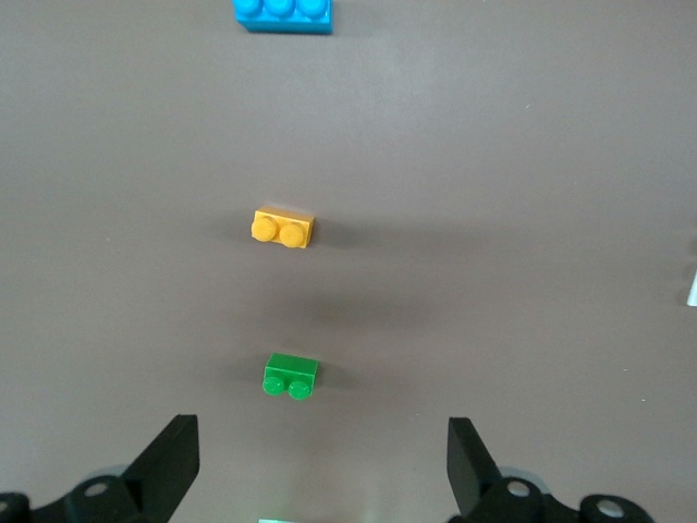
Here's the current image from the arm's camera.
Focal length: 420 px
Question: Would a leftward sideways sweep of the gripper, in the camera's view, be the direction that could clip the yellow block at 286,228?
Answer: yes

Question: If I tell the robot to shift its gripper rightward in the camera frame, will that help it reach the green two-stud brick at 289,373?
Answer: no

